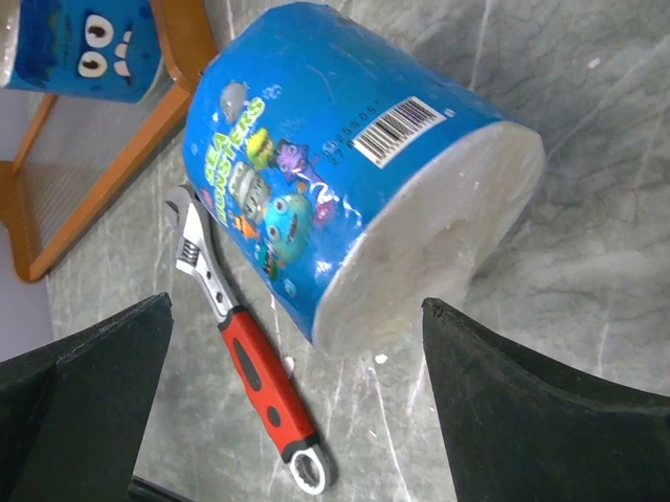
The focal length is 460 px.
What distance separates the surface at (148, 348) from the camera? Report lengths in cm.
12.7 cm.

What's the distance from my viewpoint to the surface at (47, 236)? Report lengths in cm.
57.9 cm.

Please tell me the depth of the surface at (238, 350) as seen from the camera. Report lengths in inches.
12.6 in.

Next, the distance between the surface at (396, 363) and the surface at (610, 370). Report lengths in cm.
10.2 cm.

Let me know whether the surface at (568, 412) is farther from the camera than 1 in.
Yes.

